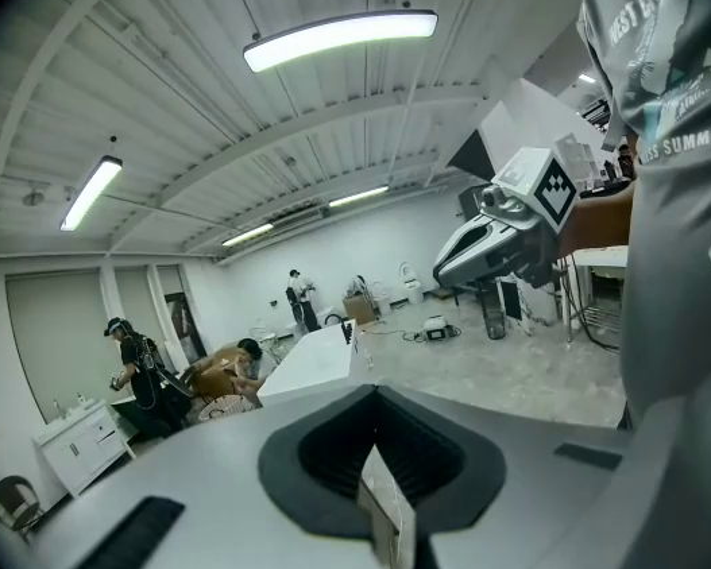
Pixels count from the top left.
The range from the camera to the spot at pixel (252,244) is four hundred eighty-eight centimetres.
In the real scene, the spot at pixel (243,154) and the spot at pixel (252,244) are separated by three hundred thirty-eight centimetres, point to point.
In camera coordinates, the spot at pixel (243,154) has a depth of one hundred eighty-two centimetres.
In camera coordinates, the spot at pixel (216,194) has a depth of two hundred sixty-six centimetres.
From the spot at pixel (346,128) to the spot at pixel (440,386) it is three hundred eight centimetres.
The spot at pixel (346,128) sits two hundred twenty-two centimetres from the camera.
